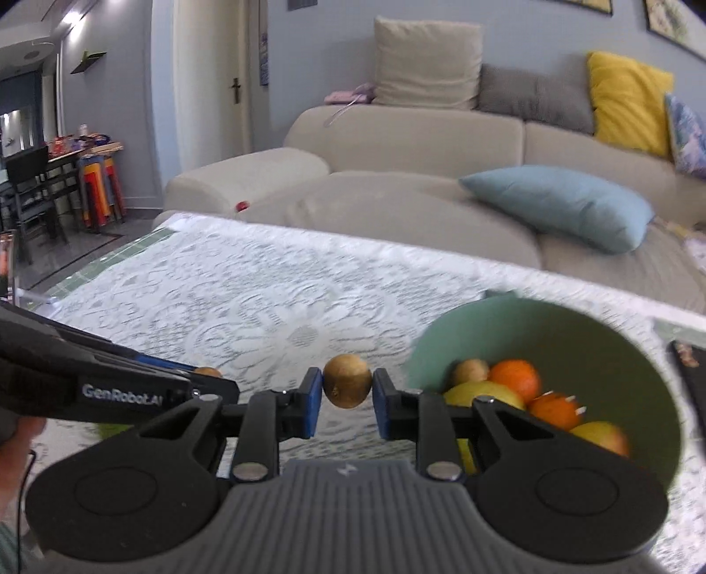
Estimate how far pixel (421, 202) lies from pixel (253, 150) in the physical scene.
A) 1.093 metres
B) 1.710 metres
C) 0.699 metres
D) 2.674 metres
D
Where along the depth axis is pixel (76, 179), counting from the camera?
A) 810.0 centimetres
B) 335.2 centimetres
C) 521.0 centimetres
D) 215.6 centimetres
D
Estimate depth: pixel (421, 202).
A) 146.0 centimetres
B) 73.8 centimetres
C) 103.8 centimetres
B
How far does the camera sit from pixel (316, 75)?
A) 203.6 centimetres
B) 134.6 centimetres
B
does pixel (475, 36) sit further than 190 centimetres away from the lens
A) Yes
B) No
B
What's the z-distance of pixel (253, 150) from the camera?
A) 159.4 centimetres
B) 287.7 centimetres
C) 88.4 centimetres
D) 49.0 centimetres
B
